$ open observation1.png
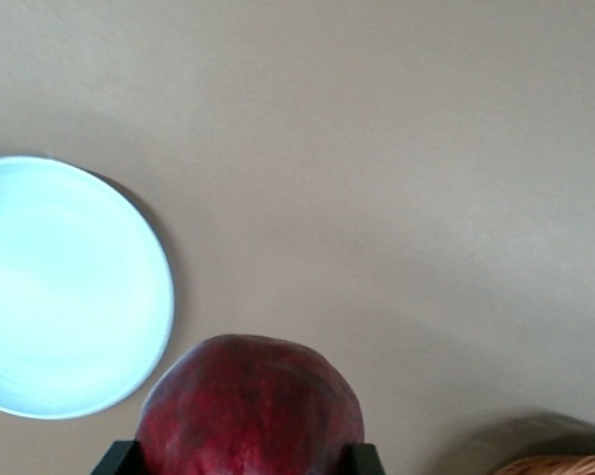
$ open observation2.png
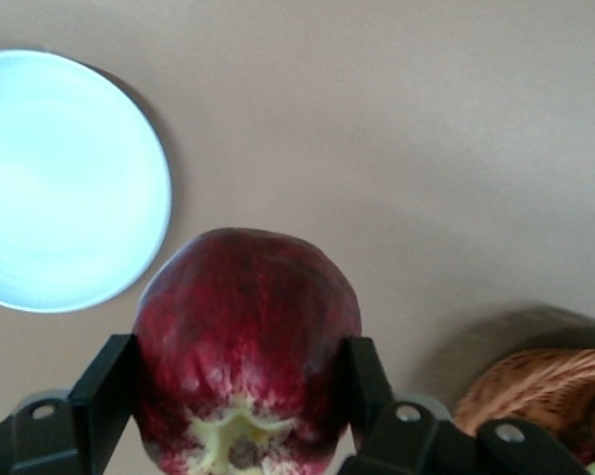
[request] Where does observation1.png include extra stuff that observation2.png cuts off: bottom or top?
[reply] top
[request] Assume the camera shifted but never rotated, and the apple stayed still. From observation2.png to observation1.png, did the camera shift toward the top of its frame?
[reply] yes
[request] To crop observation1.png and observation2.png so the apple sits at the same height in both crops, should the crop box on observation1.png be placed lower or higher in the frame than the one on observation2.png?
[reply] lower
